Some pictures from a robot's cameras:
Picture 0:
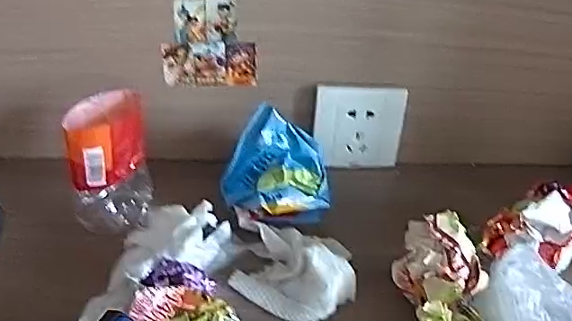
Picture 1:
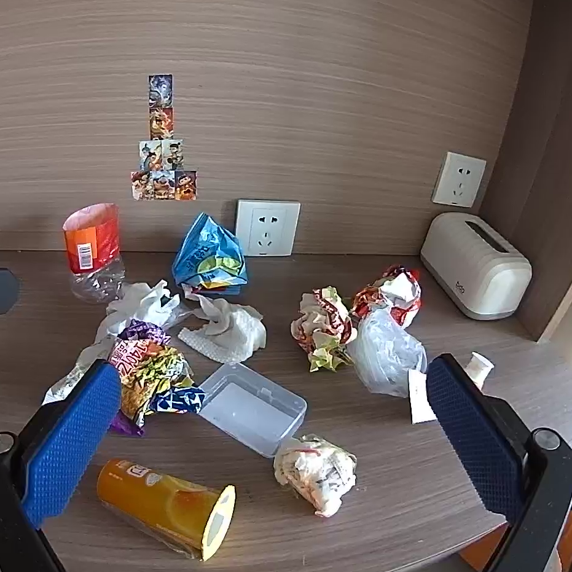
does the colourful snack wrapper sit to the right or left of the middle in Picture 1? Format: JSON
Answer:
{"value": "left"}
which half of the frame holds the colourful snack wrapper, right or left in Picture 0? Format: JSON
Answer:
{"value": "right"}
